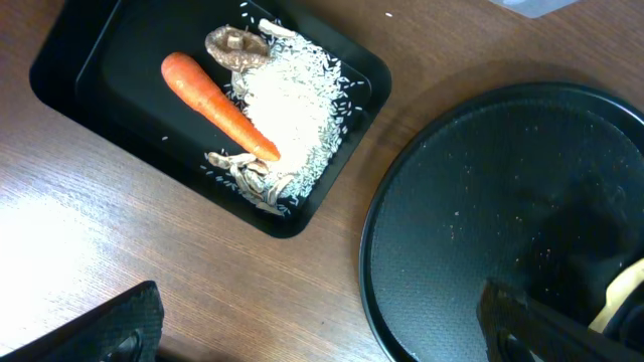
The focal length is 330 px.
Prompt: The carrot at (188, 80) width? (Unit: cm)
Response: 3 centimeters

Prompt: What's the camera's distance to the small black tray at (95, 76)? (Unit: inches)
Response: 12 inches

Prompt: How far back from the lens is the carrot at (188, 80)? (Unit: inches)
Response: 11 inches

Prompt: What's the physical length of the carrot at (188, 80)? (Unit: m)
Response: 0.13 meters

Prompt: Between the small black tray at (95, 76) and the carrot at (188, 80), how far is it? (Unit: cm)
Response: 10 centimeters

